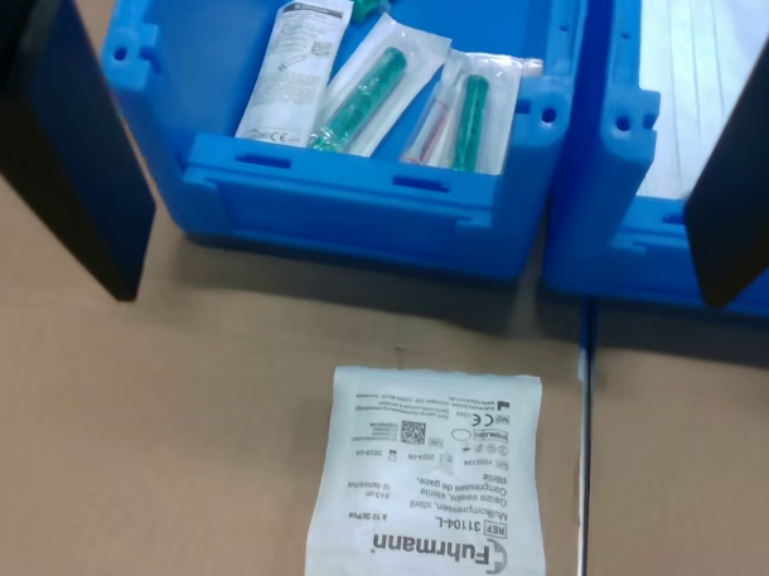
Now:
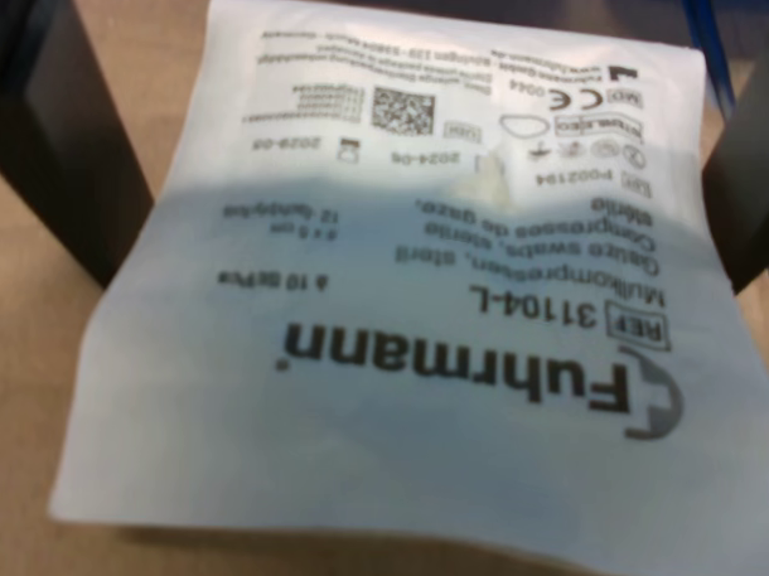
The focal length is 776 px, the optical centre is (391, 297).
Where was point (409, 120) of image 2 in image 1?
[415, 436]
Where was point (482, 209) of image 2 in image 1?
[442, 479]
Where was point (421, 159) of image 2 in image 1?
[420, 457]
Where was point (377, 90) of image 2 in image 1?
[403, 422]
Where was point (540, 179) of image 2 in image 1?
[465, 462]
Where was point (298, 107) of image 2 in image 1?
[372, 434]
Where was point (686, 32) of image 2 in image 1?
[579, 329]
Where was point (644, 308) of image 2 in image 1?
[498, 521]
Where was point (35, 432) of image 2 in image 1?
[273, 553]
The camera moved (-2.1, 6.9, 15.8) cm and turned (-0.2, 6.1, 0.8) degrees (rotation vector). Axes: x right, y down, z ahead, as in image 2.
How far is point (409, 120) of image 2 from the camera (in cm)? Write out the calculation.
Match in image 1: (415, 436)
Lens distortion: small
Corrected for the turn = (415, 436) rotated by (0.2, -6.1, -0.8) degrees = (334, 434)
Parallax in y = 434 - 120 = 314 px
Pixels from centre = 434 - 297 = 137 px
Depth = (focal length × move down - pixels from centre × move ahead) / parallax = (776 × 6.9 - 137 × 15.8) / 314 = (5354.4 - 2164.6) / 314 = 3189.8 / 314 = 10.2 cm
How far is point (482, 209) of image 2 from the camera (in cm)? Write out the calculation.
Match in image 1: (442, 479)
Lens distortion: small
Corrected for the turn = (442, 479) rotated by (0.2, -6.1, -0.8) degrees = (362, 476)
Parallax in y = 476 - 209 = 267 px
Pixels from centre = 476 - 297 = 179 px
Depth = (focal length × move down - pixels from centre × move ahead) / parallax = (776 × 6.9 - 179 × 15.8) / 267 = (5354.4 - 2828.2) / 267 = 2526.2 / 267 = 9.5 cm
